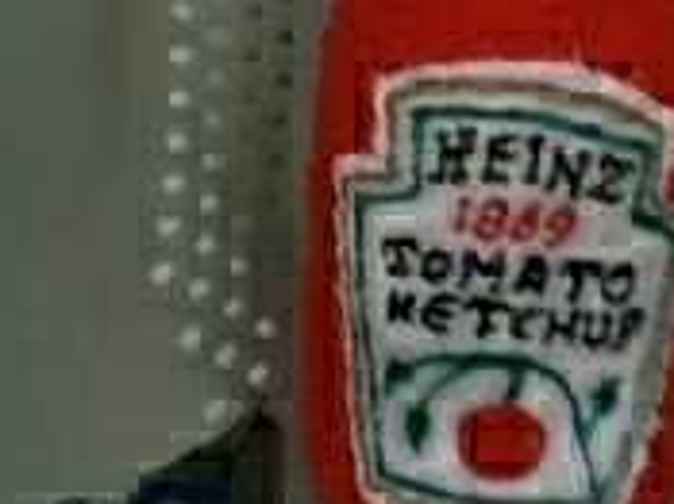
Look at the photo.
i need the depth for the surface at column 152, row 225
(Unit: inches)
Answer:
8.1 inches
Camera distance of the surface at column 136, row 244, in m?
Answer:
0.205 metres
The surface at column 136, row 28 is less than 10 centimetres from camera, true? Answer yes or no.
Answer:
no
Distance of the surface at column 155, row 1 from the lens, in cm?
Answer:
20.0 centimetres
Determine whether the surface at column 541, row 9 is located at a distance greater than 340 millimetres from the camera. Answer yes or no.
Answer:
no
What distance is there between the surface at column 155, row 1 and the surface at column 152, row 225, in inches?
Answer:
1.5 inches
